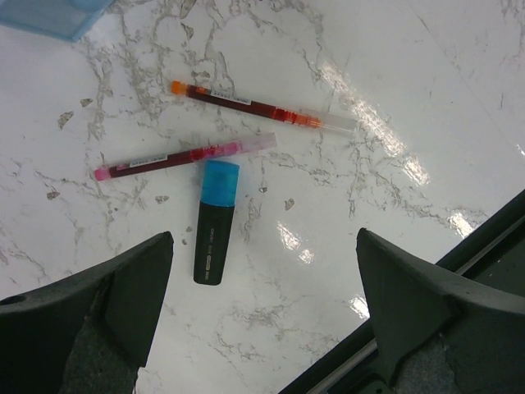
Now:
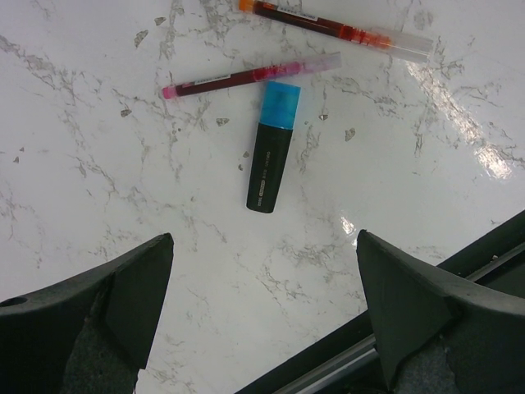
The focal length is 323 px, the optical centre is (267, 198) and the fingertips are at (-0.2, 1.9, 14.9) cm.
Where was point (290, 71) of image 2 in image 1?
[228, 152]
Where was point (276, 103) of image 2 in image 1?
[216, 184]
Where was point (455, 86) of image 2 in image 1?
[379, 157]
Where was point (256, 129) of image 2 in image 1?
[197, 206]
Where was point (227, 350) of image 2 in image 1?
out of view
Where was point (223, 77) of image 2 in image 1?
[160, 159]
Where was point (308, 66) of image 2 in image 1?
[245, 147]
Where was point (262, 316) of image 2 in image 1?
[218, 381]
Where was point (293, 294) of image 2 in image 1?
[247, 355]
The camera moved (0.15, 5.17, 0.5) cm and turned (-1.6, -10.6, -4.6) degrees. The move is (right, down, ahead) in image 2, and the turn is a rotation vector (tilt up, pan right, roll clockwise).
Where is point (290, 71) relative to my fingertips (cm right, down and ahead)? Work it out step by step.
In image 1: (228, 152)
Lens distortion: small
Corrected for the turn = (228, 152) rotated by (1.6, 10.6, 4.6) degrees = (292, 142)
Parallax in y = 142 - 71 = 71 px
Pixels from centre = 142 - 198 = -56 px
Depth = (focal length * move down - pixels from centre * move ahead) / parallax = (323 * 5.17 - (-56) * 0.5) / 71 = (1669.91 - (-28)) / 71 = 1697.91 / 71 = 23.9 cm
Right of the camera = (x - centre x) * depth / focal length = (290 - 267) * 23.9 / 323 = 1.7 cm
Down from the camera = (y - centre y) * depth / focal length = (71 - 198) * 23.9 / 323 = -9.4 cm
From the fingertips = (right, down, depth) - fingertips = (1.7, -9.4, 23.9) - (-0.2, 1.9, 14.9) = (1.9, -11.3, 9.0) cm
Would closing now pinch that exact spot? no
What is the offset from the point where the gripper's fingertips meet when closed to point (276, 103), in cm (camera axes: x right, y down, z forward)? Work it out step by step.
In image 1: (216, 184)
Lens distortion: small
Corrected for the turn = (216, 184) rotated by (1.6, 10.6, 4.6) degrees = (278, 174)
Parallax in y = 174 - 103 = 71 px
Pixels from centre = 174 - 198 = -24 px
Depth = (focal length * move down - pixels from centre * move ahead) / parallax = (323 * 5.17 - (-24) * 0.5) / 71 = (1669.91 - (-12)) / 71 = 1681.91 / 71 = 23.7 cm
Right of the camera = (x - centre x) * depth / focal length = (276 - 267) * 23.7 / 323 = 0.7 cm
Down from the camera = (y - centre y) * depth / focal length = (103 - 198) * 23.7 / 323 = -7.0 cm
From the fingertips = (right, down, depth) - fingertips = (0.7, -7.0, 23.7) - (-0.2, 1.9, 14.9) = (0.9, -8.9, 8.8) cm
Would closing now pinch that exact spot? no
